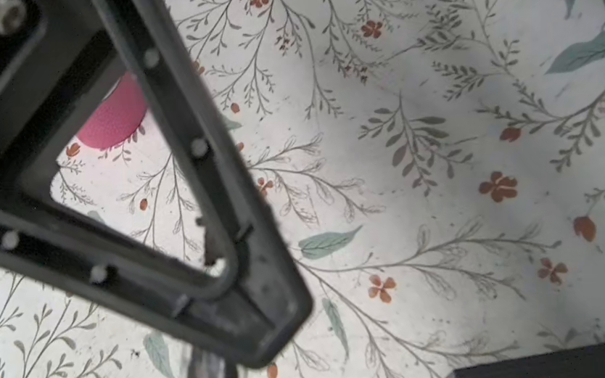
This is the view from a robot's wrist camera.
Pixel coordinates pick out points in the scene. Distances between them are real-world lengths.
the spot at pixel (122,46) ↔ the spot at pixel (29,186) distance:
1.7 inches
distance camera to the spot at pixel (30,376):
10.5 inches
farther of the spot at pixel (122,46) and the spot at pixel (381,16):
The spot at pixel (381,16)
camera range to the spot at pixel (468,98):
12.4 inches
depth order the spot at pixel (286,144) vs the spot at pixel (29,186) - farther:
The spot at pixel (286,144)
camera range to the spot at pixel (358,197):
11.6 inches
